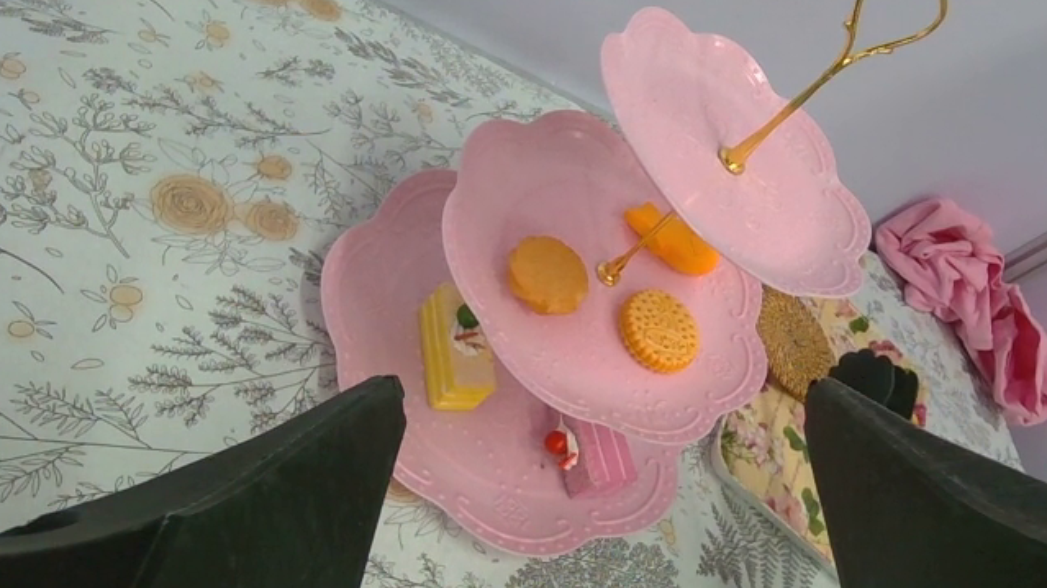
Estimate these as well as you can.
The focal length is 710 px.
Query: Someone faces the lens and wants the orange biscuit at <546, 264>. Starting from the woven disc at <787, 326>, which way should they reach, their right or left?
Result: right
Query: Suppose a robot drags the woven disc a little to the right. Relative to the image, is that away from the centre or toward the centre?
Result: away from the centre
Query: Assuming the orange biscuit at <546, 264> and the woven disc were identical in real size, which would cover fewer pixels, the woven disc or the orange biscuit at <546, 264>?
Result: the woven disc
